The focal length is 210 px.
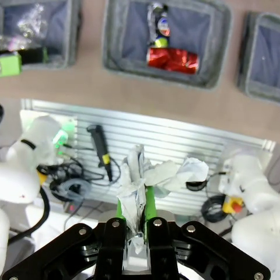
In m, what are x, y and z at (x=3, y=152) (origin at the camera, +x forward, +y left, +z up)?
(1.840, 1.354, -0.126)

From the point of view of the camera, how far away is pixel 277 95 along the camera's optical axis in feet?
1.758

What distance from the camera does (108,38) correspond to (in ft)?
1.552

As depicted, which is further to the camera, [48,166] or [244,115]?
[48,166]

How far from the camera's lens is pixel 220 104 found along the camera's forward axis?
1.902 ft

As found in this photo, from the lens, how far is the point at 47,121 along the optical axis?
771mm

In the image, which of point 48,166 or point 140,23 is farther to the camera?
point 48,166

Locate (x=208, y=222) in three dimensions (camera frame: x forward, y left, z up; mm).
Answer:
(995, -353, -412)

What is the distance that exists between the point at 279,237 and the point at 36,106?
0.928 metres

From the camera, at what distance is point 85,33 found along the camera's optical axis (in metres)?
0.512

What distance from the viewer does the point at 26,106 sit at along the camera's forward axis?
0.784 m

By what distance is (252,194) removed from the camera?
24.71 inches

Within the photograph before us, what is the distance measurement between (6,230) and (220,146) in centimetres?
79.2

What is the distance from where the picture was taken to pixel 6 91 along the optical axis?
603 millimetres

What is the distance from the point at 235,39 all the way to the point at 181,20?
0.153 metres

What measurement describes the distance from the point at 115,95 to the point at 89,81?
0.280 feet

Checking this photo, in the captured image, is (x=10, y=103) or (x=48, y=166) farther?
(x=10, y=103)

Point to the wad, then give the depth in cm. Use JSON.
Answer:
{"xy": [138, 178], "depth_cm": 14.3}
